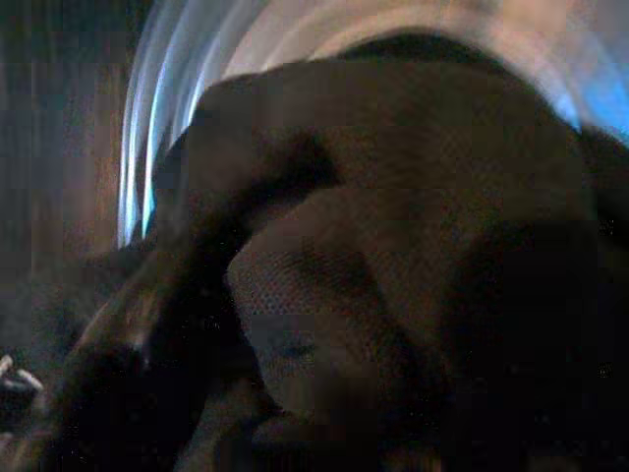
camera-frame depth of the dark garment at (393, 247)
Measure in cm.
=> It's about 5.6 cm away.
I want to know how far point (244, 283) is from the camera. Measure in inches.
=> Around 2.4 in.
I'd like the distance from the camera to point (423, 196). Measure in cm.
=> 5.8 cm from the camera.
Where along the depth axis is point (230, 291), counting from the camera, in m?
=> The depth is 0.065 m.
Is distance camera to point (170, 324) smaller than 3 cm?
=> Nope.
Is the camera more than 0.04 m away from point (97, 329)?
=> Yep.
